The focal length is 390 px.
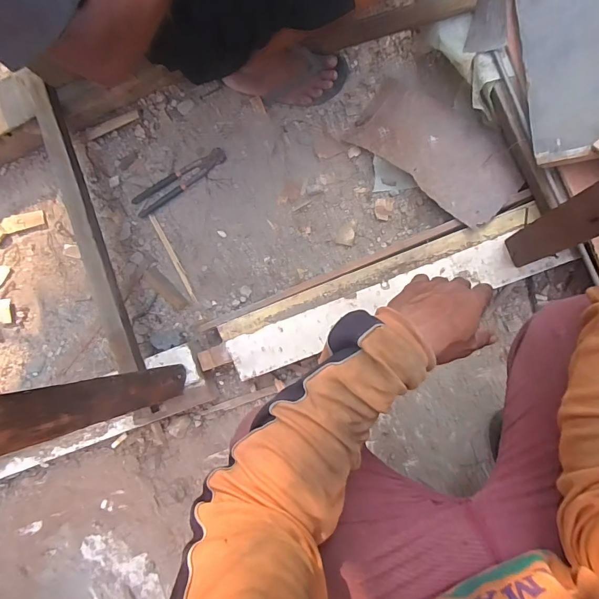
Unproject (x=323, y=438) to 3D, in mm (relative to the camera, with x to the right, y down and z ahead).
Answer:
(20, 116, 324)

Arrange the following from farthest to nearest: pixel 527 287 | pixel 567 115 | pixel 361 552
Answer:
pixel 527 287
pixel 567 115
pixel 361 552

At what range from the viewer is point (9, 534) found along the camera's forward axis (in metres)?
0.811

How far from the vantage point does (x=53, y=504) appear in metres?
0.820

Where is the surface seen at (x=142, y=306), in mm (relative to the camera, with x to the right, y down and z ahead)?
(-328, 15, 808)

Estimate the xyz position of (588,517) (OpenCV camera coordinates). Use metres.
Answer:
(0.222, 0.168, 0.298)

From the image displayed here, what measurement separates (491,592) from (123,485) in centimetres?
72.1

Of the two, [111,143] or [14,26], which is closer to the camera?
[14,26]

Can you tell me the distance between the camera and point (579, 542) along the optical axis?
0.993ft

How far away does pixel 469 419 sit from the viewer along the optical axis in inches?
27.08

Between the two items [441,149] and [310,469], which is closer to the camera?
[310,469]

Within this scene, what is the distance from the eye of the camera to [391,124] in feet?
2.487

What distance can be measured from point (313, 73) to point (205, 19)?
23.1 cm

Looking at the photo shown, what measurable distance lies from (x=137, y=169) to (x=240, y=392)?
0.524 m

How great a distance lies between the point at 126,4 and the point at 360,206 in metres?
0.482

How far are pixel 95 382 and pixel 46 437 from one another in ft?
0.297

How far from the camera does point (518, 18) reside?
2.031 feet

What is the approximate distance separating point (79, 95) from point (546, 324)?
0.925m

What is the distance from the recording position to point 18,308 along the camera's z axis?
2.833 ft

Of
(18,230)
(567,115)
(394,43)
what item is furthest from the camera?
(18,230)

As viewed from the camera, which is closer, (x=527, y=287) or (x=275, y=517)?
(x=275, y=517)

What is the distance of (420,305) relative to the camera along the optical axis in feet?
1.173

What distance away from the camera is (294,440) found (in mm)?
328
